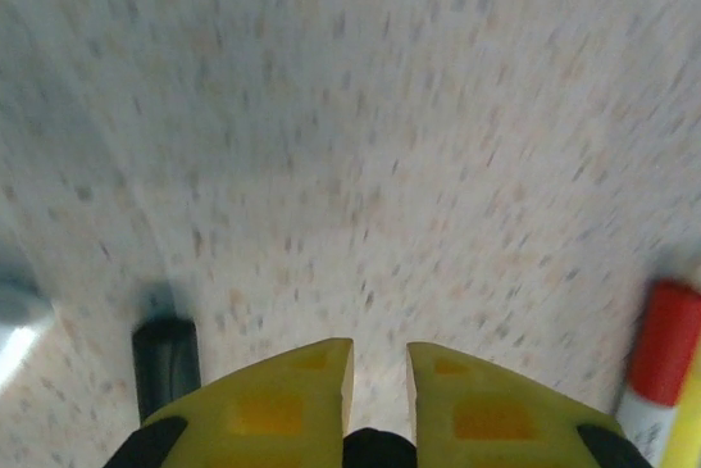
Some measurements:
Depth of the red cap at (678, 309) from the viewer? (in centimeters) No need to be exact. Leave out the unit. 15
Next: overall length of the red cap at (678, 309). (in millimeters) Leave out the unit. 38
